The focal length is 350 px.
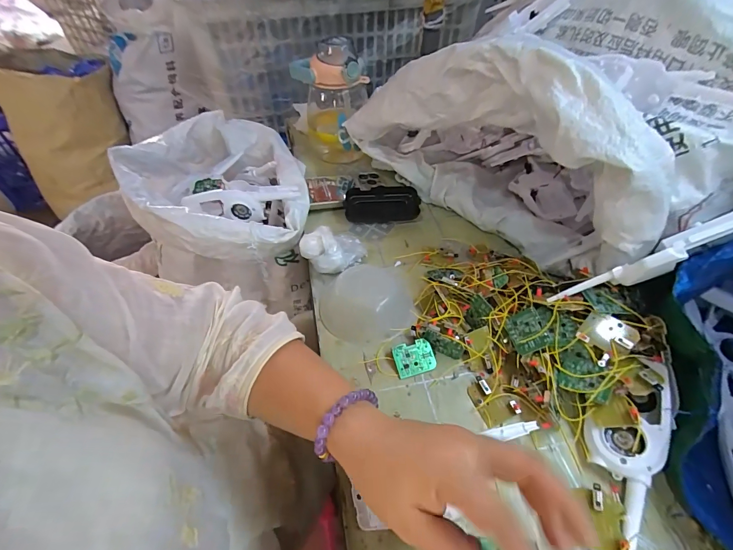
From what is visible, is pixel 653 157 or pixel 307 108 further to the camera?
pixel 307 108

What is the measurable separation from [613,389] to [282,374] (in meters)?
0.290

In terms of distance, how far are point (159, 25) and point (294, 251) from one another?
3.296 feet

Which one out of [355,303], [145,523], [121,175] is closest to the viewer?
[145,523]

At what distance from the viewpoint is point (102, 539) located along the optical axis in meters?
0.183

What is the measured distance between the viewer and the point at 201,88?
3.312 feet

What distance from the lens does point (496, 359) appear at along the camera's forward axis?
1.206ft

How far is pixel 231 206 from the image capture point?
1.599 ft

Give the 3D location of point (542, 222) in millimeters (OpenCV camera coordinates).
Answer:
(234, -70, 459)

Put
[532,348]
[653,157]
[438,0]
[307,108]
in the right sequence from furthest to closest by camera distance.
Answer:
[307,108]
[438,0]
[532,348]
[653,157]

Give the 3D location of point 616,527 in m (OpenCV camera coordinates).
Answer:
(0.195, 0.197, 0.269)

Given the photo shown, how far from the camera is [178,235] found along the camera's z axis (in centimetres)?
47.3

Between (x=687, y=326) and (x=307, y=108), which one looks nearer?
(x=687, y=326)

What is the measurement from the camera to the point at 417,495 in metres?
0.191

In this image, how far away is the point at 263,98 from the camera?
1.002 m

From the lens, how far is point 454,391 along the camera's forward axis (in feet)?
1.161

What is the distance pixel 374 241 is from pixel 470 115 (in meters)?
0.201

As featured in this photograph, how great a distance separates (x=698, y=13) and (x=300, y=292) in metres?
0.567

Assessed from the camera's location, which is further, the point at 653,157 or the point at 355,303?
the point at 355,303

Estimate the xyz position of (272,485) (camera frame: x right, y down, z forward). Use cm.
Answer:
(-10.3, 23.1, 37.9)

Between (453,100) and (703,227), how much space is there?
0.253 meters

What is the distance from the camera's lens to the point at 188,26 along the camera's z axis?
963mm

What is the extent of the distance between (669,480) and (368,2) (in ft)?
3.792
